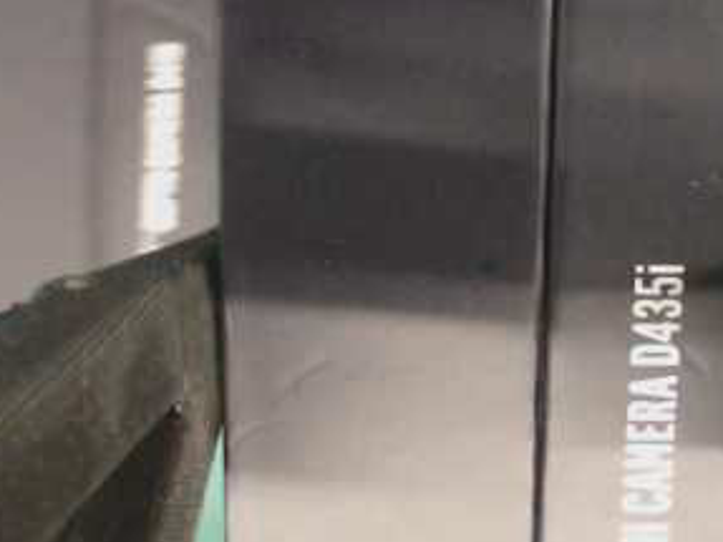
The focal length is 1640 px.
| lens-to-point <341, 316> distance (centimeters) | 13.5 |
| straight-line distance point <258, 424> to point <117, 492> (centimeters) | 1.3 |
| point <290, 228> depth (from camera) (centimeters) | 13.2 |
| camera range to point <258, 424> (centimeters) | 13.9 |
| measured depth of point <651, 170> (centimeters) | 13.6 |
